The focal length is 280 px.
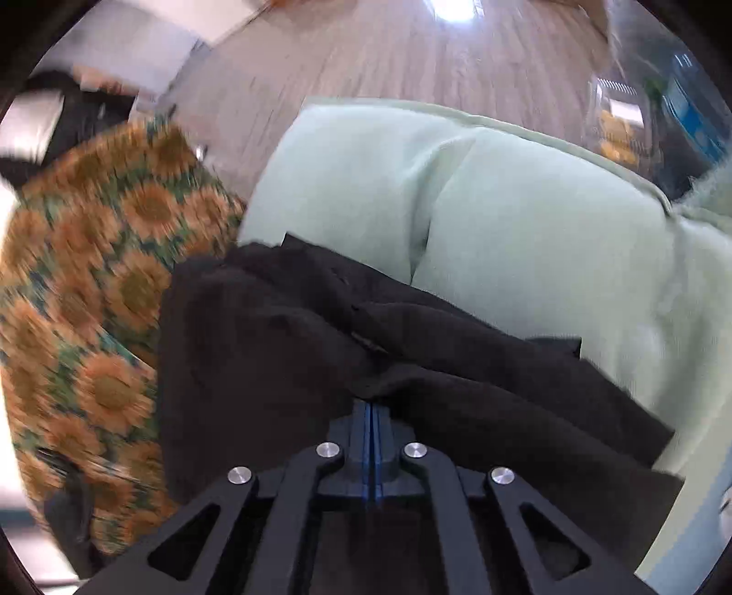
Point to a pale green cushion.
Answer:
[503,229]

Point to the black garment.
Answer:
(275, 343)

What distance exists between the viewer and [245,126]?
0.935 metres

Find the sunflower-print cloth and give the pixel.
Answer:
[92, 275]

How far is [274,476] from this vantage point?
71 millimetres
